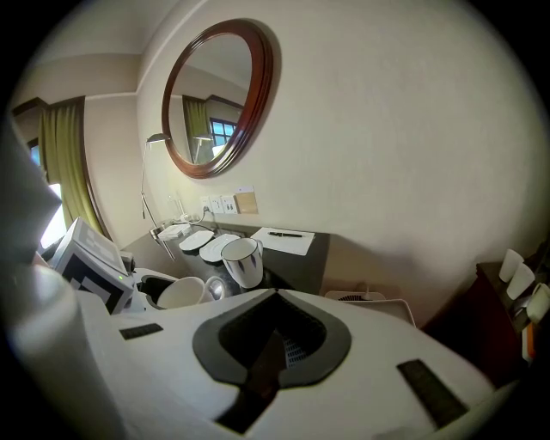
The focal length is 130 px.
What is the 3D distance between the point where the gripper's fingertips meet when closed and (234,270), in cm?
14.2

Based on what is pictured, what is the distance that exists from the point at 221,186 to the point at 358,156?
0.547m

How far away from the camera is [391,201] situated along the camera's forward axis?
294 millimetres

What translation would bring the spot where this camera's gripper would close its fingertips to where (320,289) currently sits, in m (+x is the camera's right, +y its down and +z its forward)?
(0.096, 0.083, 0.133)

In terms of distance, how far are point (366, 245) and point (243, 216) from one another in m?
0.501

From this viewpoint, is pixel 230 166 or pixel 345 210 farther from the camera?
pixel 230 166

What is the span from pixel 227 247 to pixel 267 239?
0.612 feet

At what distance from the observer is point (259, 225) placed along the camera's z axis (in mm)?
553

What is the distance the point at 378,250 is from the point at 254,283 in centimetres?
40.5

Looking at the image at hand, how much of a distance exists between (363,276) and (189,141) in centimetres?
99.8

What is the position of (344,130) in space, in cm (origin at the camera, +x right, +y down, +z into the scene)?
(17.9, -24.5, 27.7)

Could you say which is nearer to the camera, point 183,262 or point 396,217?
point 396,217

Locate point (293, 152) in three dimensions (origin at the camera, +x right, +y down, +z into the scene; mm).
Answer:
(52, -214, 365)

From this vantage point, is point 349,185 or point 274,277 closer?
point 274,277

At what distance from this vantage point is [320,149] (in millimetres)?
327

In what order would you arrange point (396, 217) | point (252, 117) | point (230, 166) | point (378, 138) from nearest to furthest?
point (378, 138), point (396, 217), point (252, 117), point (230, 166)

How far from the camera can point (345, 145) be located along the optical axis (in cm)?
29.4

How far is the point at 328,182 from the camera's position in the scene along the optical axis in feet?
1.175

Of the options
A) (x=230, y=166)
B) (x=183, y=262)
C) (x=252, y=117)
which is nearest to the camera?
(x=252, y=117)

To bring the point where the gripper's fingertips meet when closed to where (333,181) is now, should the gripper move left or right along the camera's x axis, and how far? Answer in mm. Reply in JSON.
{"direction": "right", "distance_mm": 175}

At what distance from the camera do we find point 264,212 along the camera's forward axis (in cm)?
51.3

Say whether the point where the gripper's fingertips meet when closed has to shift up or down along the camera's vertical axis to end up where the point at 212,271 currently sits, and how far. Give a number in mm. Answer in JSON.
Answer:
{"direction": "down", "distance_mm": 83}

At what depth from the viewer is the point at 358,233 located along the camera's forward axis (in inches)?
14.85

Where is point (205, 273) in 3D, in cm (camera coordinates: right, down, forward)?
(-19.7, 14.3, 32.2)

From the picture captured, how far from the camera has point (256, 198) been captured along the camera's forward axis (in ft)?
1.641

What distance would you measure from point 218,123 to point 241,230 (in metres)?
0.453

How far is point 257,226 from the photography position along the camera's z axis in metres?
0.560
